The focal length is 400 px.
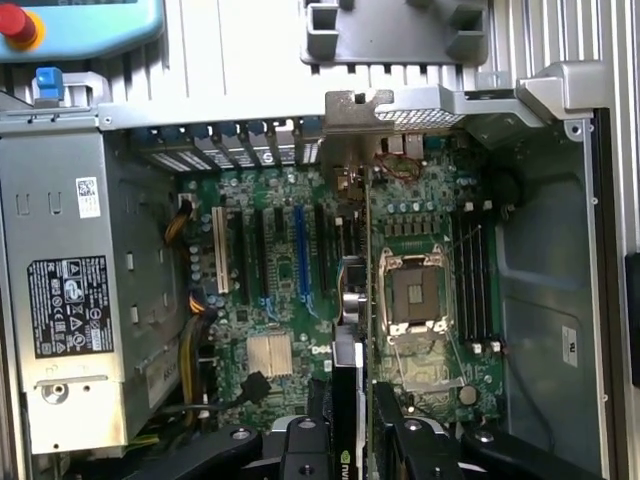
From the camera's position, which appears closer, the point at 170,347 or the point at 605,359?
the point at 605,359

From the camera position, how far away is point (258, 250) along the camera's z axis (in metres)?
0.40

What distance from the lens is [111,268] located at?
255mm

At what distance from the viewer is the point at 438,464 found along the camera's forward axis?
0.09 meters

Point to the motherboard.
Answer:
[260, 301]

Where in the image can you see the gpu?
[350,301]

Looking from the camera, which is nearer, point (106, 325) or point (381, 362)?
point (106, 325)

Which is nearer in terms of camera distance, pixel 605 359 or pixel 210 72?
pixel 605 359

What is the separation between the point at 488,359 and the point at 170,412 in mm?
320

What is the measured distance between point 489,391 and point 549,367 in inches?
3.84

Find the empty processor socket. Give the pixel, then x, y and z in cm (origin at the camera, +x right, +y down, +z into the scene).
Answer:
(412, 299), at (9.8, 5.7, 41.3)

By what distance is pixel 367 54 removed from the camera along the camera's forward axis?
0.42m

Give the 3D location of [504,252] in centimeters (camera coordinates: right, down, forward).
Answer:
(19.3, 0.8, 40.9)

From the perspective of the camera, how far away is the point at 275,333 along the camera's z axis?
1.320 feet

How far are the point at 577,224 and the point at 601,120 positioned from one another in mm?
73

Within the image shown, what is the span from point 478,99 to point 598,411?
0.24 meters

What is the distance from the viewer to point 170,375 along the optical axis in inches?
13.62

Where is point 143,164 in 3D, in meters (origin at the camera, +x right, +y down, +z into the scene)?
(-0.143, -0.065, 0.318)

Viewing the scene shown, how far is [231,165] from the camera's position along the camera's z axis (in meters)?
0.38

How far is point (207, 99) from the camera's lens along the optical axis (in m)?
0.25
